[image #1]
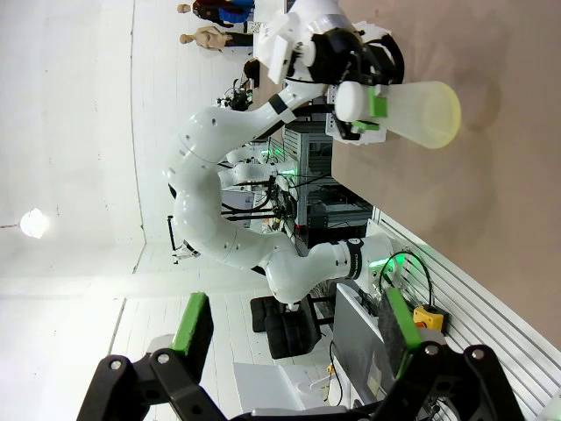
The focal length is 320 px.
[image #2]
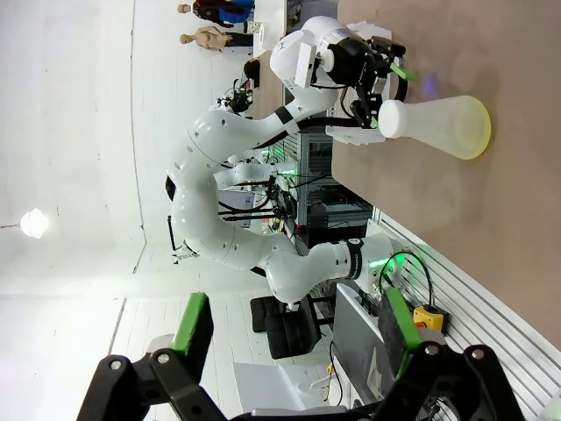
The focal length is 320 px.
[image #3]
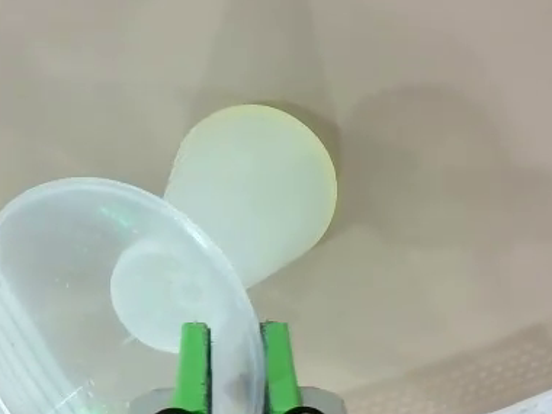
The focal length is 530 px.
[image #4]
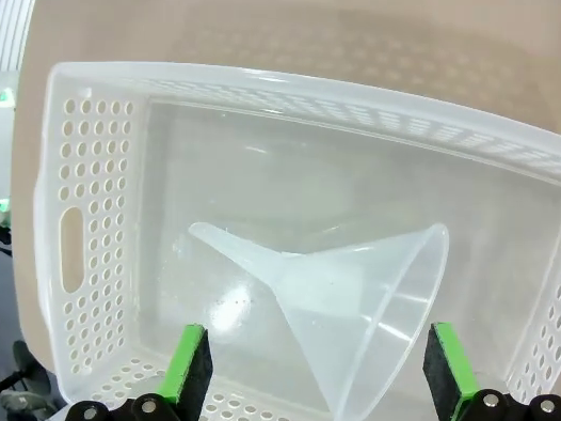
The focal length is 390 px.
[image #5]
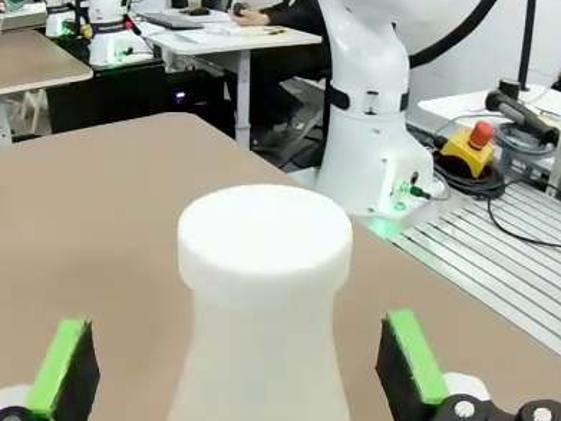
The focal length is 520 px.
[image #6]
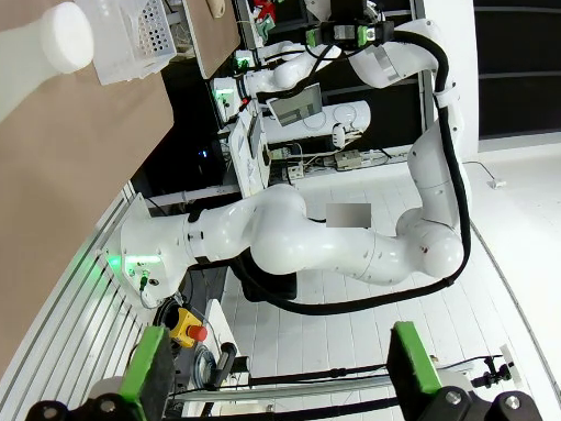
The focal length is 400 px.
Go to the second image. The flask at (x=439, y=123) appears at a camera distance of 39cm.
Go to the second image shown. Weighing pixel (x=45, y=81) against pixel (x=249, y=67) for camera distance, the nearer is pixel (x=249, y=67).
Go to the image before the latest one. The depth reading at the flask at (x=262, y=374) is 15cm.
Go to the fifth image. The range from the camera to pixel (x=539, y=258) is 69cm.
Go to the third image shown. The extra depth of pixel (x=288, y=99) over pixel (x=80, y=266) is 16cm.
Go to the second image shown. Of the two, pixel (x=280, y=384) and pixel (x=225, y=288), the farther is pixel (x=225, y=288).
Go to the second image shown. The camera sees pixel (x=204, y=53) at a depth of 396cm.
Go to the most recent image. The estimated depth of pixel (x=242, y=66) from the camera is 238cm.
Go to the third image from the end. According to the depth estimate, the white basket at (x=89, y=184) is 21cm from the camera.
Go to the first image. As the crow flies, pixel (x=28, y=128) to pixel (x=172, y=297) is 322cm.
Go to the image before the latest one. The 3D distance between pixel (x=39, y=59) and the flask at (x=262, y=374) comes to 180cm.
